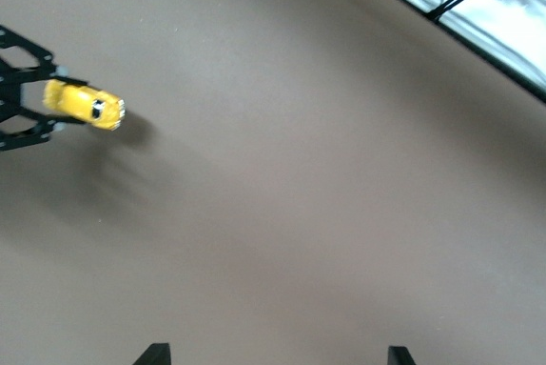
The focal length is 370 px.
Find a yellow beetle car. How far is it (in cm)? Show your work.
Position in the image: (98, 108)
Endpoints: (79, 119), (89, 87)
Apparent span = √((89 − 79)² + (119 − 87)²) = 34 px
Physical span ≈ 4.5 cm
Distance = focal length × physical span ÷ apparent span = 370 × 4.5 ÷ 34 = 49.0 cm
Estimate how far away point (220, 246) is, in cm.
56.5
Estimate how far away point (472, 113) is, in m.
0.529
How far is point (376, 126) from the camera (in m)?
0.539
